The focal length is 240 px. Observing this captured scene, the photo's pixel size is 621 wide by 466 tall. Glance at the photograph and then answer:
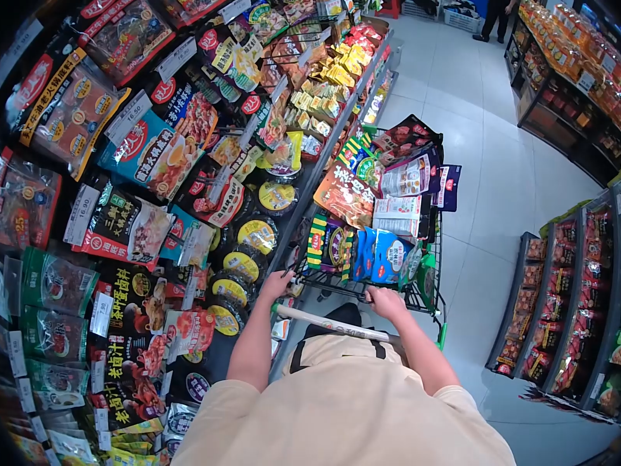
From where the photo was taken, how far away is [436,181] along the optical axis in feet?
2.462

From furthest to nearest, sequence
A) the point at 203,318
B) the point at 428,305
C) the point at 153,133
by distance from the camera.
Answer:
the point at 203,318 > the point at 428,305 > the point at 153,133

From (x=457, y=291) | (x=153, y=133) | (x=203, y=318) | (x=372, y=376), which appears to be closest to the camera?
(x=372, y=376)

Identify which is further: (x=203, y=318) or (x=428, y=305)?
(x=203, y=318)

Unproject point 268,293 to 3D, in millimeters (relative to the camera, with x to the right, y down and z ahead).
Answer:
(-117, 166, 634)

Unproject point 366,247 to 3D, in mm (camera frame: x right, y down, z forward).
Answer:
(190, 48, 790)

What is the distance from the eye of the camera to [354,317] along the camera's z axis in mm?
908

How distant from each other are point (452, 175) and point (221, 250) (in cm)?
96.6

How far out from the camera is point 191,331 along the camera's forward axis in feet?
2.378

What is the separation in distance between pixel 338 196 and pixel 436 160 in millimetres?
402

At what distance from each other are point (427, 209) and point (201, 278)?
0.860m

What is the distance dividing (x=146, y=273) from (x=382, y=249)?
74.0 cm

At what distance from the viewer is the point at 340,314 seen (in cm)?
86.3

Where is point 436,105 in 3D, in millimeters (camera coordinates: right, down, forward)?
(1228, -1270, 1871)

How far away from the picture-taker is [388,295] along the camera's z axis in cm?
61.6

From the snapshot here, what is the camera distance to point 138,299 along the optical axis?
18.96 inches

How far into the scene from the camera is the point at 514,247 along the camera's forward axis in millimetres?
1423

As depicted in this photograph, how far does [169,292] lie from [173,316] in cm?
8.3

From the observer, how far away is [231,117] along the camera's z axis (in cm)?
78.4

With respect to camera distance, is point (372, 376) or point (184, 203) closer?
point (372, 376)

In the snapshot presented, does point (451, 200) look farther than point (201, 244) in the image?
No

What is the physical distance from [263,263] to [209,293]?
28.0 cm

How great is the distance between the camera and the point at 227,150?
2.645 ft
